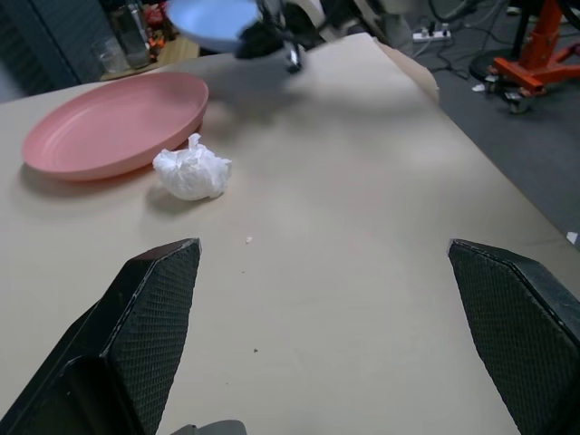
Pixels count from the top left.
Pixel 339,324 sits 19.6 centimeters from the camera.
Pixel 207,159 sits 28.6 centimeters from the camera.
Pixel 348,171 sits 29.2 centimeters from the camera.
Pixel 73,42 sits 93.2 centimeters from the camera.
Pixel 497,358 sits 7.9 centimeters from the camera.
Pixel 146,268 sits 7.4 centimeters from the camera.
